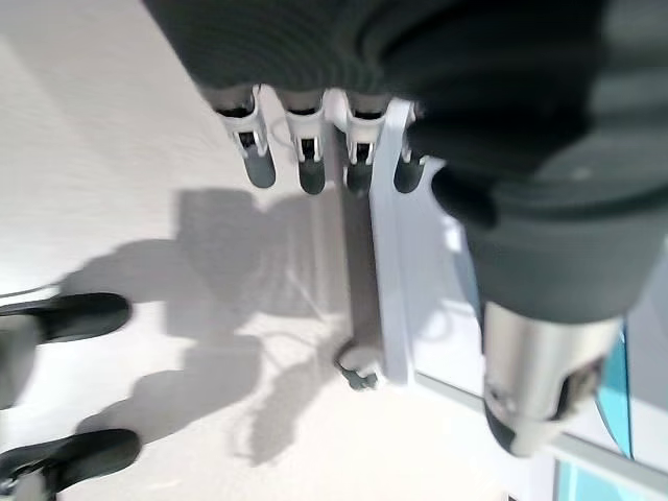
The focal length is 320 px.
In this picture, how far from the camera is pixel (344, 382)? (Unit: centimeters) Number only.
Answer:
79.7
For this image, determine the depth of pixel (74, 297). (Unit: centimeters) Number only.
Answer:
52.0
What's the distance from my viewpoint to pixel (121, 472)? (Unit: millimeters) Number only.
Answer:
588
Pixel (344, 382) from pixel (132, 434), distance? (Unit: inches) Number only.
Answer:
17.6
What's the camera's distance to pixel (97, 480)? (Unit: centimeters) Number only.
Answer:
57.1
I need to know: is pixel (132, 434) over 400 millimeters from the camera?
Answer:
Yep.
